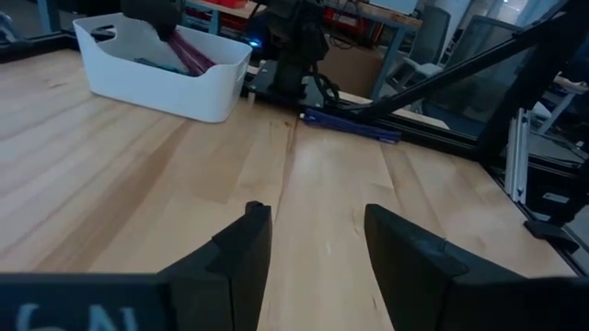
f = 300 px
(1) Tell me how far into the scene the spot at pixel (63, 250) sits, measured from the camera. In cm, please. Answer in JSON.
Solution: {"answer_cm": 19.6}
(2) Tell me how far into the scene the spot at pixel (313, 287) sits, measured from the camera. In cm, please. Answer in JSON.
Solution: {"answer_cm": 22.2}
(3) Tell me how far into the scene the spot at pixel (199, 160) sits, measured from the camera. In cm, please. Answer in JSON.
Solution: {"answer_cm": 31.8}
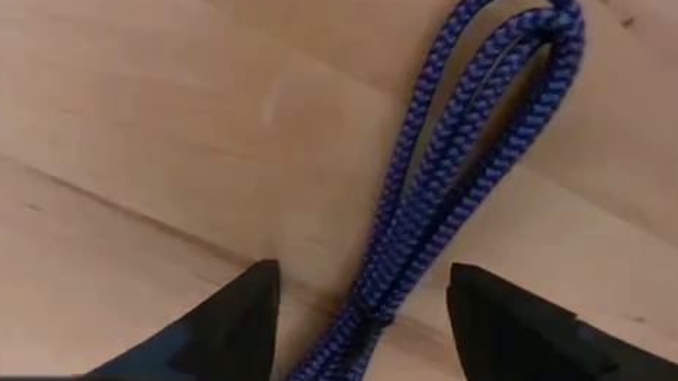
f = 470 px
(4) Tell me how far into the scene the spot at pixel (9, 281) sits, measured from the camera. In cm, please. Answer in JSON.
Solution: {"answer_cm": 11.7}
(5) Tell me how far into the scene the spot at pixel (19, 349) sits, measured from the camera. In cm, please. Answer in JSON.
Solution: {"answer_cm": 12.4}
(6) Tell me how far into the scene the spot at pixel (399, 357) sits, measured from the camera. In cm, please. Answer in JSON.
Solution: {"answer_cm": 13.4}
